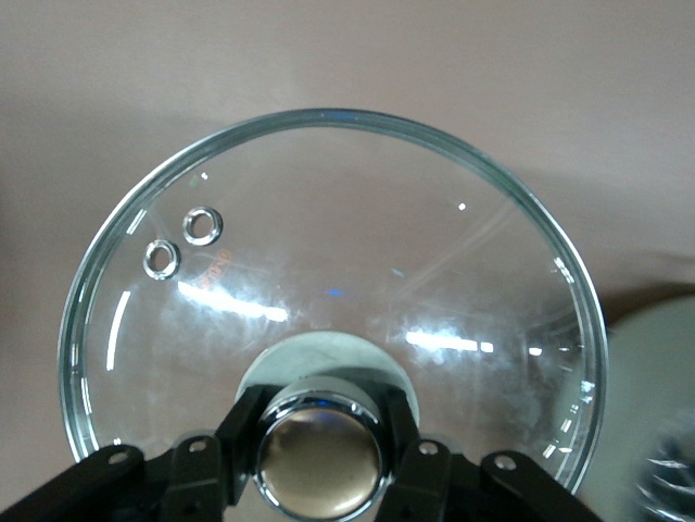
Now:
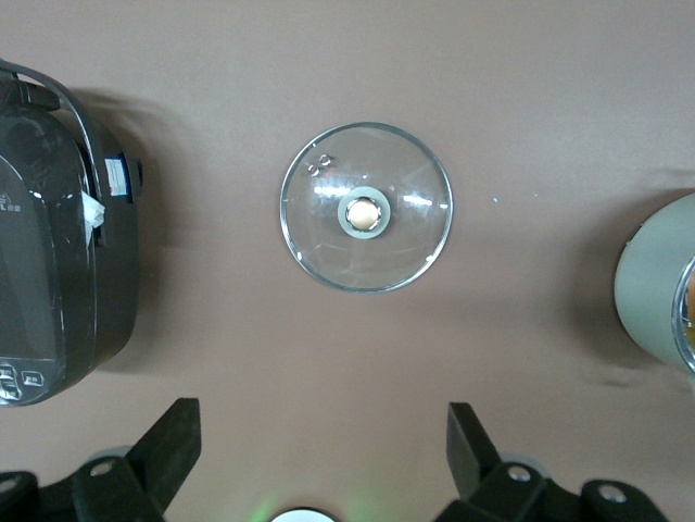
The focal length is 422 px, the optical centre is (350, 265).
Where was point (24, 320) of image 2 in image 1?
out of view
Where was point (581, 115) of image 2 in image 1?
[532, 160]
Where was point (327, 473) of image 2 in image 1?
out of view
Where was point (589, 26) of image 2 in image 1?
[554, 21]
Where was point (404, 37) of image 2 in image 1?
[267, 18]
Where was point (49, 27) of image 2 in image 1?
out of view
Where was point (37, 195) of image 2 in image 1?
out of view
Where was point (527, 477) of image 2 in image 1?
on the gripper
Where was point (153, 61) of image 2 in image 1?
out of view
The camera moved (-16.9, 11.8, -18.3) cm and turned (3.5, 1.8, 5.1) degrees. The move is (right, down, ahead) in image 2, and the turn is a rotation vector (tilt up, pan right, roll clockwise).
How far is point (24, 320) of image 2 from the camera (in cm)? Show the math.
Same point in image 1: out of view, so can't triangulate
Estimated depth: about 44.4 cm
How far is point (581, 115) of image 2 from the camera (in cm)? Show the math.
Same point in image 1: (532, 160)
Lens distortion: small
Corrected for the turn = (532, 160) rotated by (-3.5, -1.8, -5.1) degrees = (505, 173)
Parallax in x = 505 - 581 = -76 px
Pixels from centre = 505 - 350 = 155 px
Depth = (focal length * move right - pixels from centre * move ahead) / parallax = (422 * (-16.9) - 155 * (-18.3)) / (-76) = (-7131.8 - (-2836.5)) / (-76) = -4295.3 / (-76) = 56.5 cm
